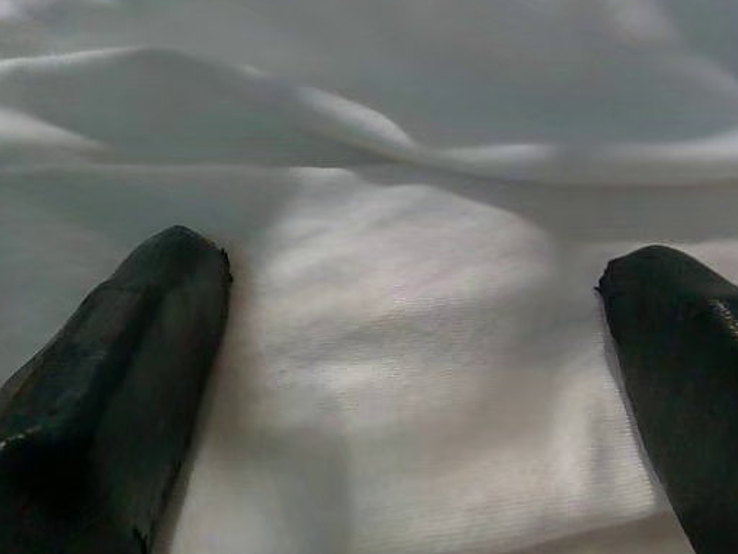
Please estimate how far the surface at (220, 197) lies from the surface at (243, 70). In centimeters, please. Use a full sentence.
Between the surface at (220, 197) and the surface at (243, 70), the distance is 2.4 cm.

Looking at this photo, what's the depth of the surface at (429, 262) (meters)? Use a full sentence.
The surface at (429, 262) lies at roughly 0.100 m from the camera.

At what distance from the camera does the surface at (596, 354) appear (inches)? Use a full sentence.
In this image, the depth of the surface at (596, 354) is roughly 4.0 in.

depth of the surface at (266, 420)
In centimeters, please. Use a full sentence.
The surface at (266, 420) is at a depth of 8.8 cm.

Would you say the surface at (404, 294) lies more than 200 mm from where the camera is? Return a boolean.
false

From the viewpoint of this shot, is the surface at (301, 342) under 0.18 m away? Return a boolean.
true

